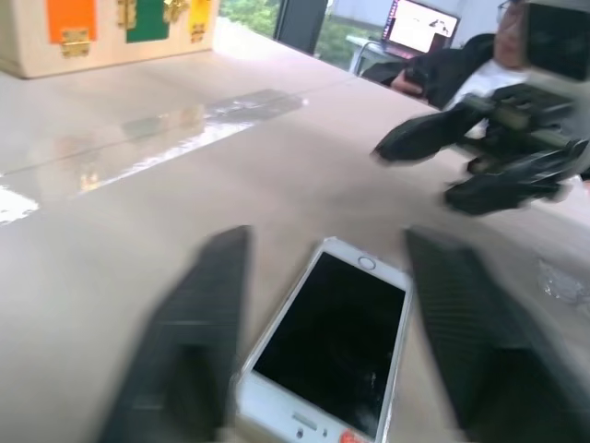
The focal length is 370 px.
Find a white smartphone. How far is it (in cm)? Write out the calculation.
Position in the image: (316, 382)
Edges: (273, 321), (394, 382)
Size in pixels = sqrt((394 - 273)**2 + (382 - 321)**2) = 136 px
Real size ~ 5.6 cm
Depth = focal length * real size / size in pixels = 370 * 5.6 / 136 = 15.2 cm
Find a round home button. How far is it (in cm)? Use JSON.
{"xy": [365, 262], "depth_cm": 20.7}
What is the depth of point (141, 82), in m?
0.348
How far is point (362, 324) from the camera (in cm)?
17.0
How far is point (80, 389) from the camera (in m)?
0.114
